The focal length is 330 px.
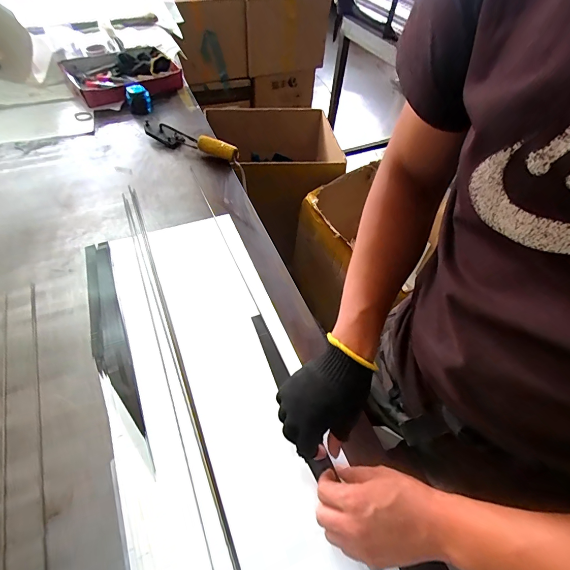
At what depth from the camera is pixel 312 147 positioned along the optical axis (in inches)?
63.57

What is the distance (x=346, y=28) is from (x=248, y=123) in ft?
1.85

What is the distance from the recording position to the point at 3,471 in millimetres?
416

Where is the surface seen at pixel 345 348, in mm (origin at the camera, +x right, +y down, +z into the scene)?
(74, 78, 405)

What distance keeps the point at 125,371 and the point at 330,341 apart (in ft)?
1.04

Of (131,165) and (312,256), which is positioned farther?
(312,256)

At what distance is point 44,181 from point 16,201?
0.307ft

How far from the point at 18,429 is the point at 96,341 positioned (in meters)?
0.14

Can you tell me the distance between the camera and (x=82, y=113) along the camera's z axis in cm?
96.1

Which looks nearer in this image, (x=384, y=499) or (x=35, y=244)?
(x=384, y=499)

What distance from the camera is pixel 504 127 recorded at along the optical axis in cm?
19.6

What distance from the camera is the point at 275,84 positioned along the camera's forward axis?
2291 millimetres

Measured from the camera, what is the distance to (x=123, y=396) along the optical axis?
481 millimetres

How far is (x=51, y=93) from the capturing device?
1017 millimetres

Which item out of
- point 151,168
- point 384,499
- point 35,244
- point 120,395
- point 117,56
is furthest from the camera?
point 117,56

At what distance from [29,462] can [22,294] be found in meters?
0.30

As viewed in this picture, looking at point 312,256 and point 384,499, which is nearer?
point 384,499

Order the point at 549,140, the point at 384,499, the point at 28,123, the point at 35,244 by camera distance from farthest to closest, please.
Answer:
the point at 28,123 > the point at 35,244 > the point at 384,499 > the point at 549,140

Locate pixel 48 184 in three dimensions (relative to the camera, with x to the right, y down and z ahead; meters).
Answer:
(-0.539, -0.228, 0.751)

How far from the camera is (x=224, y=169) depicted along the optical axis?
82.5 cm

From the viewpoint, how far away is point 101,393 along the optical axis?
48.8 centimetres

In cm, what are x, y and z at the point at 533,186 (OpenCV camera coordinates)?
(14.8, -5.9, 19.7)

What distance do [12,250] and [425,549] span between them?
2.606 feet
